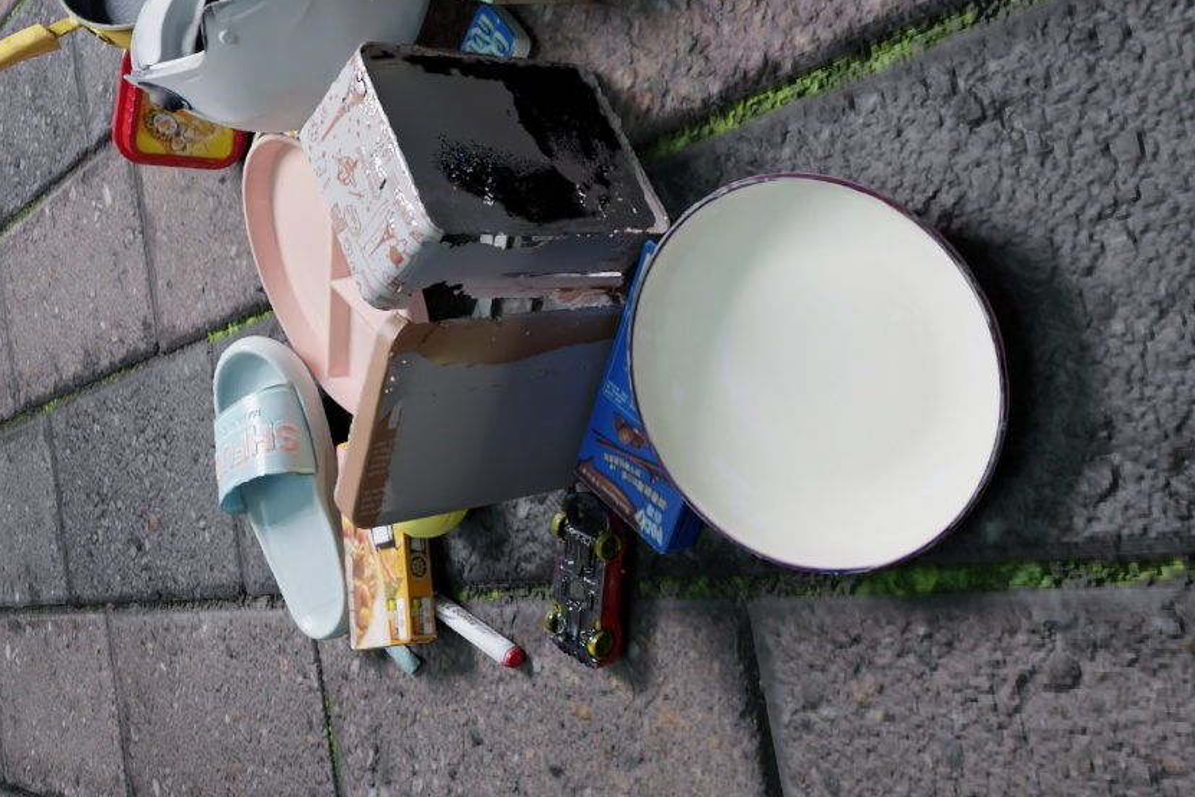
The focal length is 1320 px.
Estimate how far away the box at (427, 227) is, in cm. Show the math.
Edges: (475, 54), (475, 507)
True span ≈ 25.5 cm
Apparent span = 507 − 54 = 453 px
Depth = focal length × true span / apparent span = 1320 × 25.5 / 453 = 74.3 cm
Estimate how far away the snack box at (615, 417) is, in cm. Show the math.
Edges: (645, 244), (693, 543)
True span ≈ 16.9 cm
Apparent span = √((693 − 645)² + (543 − 244)²) = 303 px
Depth = focal length × true span / apparent span = 1320 × 16.9 / 303 = 73.6 cm
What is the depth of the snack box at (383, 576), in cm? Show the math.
Edges: (385, 524), (394, 646)
True span ≈ 8.9 cm
Apparent span = √((394 − 385)² + (646 − 524)²) = 122 px
Depth = focal length × true span / apparent span = 1320 × 8.9 / 122 = 96.3 cm
